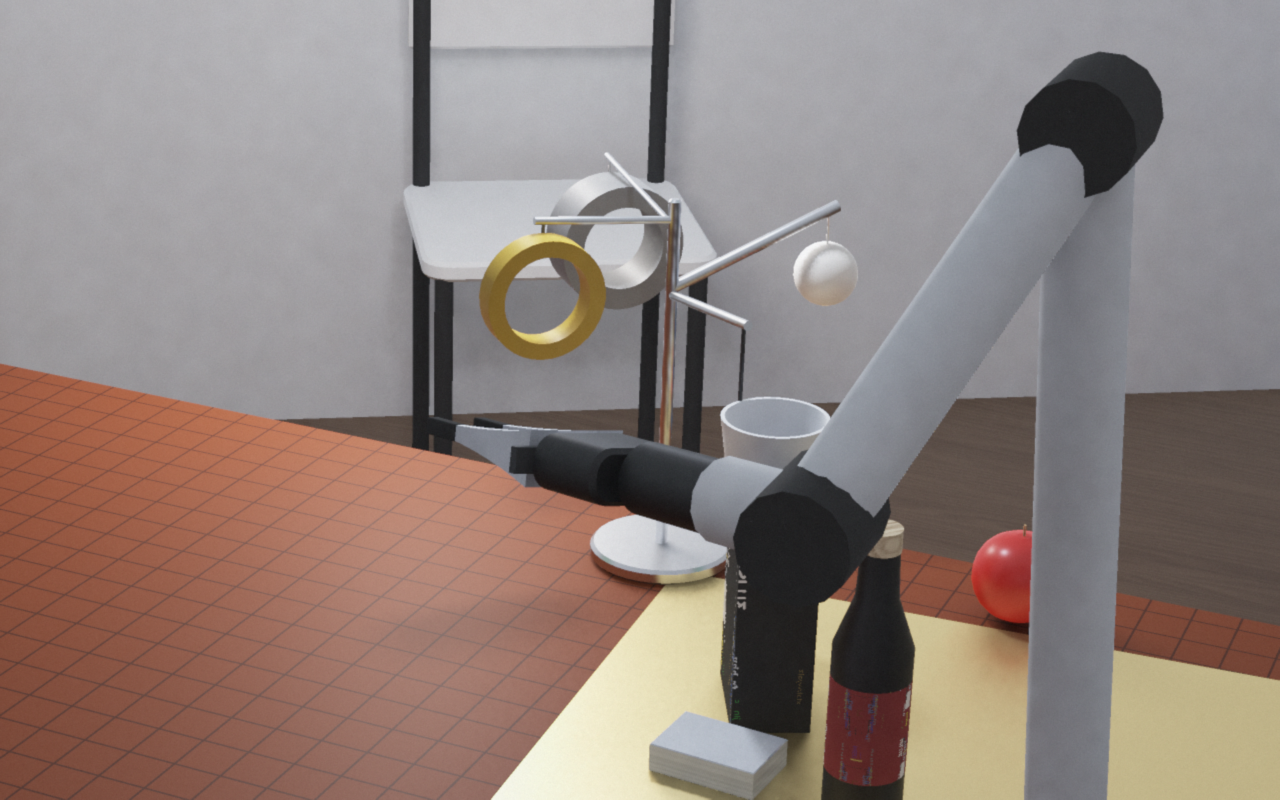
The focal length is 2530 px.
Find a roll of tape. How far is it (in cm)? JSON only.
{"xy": [652, 249], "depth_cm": 229.7}
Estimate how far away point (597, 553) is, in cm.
223.8
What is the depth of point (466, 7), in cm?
393.9
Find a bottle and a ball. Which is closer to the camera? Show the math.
Bottle: pixel (870, 684), depth: about 179.1 cm
Ball: pixel (825, 273), depth: about 220.1 cm
Compare the depths: 179.1 < 220.1
Closer to the camera: bottle
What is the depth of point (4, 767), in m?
1.883
